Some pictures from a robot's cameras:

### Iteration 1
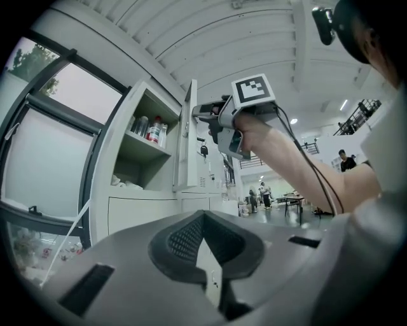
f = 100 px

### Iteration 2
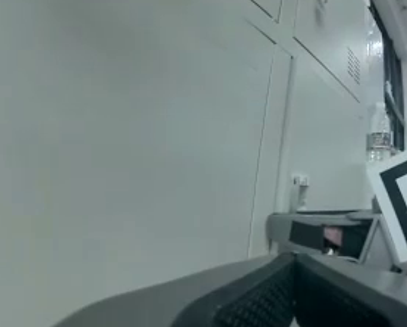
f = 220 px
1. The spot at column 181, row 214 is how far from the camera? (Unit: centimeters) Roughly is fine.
18 centimeters
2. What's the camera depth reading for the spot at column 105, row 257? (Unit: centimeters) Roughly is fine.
15 centimeters
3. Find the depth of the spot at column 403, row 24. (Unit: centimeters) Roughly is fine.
281 centimeters
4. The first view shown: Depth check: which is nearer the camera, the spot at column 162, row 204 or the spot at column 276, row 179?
The spot at column 162, row 204
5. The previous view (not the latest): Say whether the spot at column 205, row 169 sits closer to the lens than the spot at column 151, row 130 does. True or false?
False
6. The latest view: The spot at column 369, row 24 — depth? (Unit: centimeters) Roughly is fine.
60 centimeters
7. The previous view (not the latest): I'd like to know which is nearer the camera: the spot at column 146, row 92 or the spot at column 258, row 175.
The spot at column 146, row 92
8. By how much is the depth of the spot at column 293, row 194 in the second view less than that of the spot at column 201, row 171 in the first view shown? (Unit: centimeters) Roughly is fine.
40 centimeters
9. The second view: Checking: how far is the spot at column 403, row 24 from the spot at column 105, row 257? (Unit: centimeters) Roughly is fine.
565 centimeters
